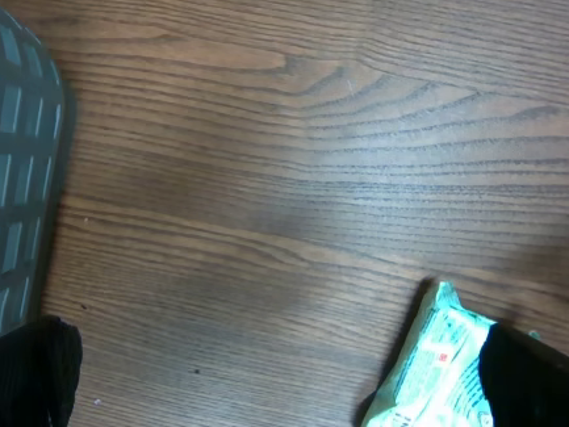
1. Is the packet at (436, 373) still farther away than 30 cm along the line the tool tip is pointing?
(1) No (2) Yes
1
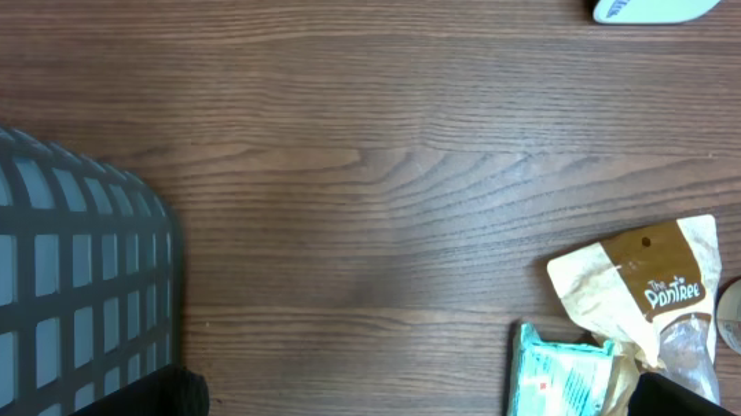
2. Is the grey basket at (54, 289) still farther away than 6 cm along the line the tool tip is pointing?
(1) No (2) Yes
2
